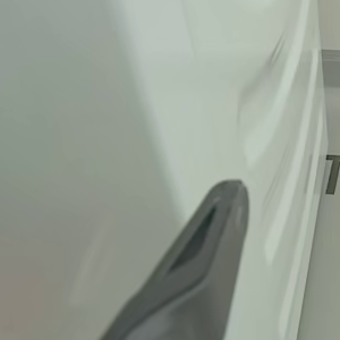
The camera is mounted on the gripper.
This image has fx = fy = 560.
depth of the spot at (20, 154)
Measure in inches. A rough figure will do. 10 inches
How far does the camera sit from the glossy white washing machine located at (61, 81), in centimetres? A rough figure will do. 22 centimetres
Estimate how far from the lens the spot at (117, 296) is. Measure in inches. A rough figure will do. 12 inches
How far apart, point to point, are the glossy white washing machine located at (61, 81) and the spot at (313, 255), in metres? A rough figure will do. 0.45 metres
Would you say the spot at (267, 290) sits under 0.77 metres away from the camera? yep
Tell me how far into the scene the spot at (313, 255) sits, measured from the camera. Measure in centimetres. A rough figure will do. 60 centimetres
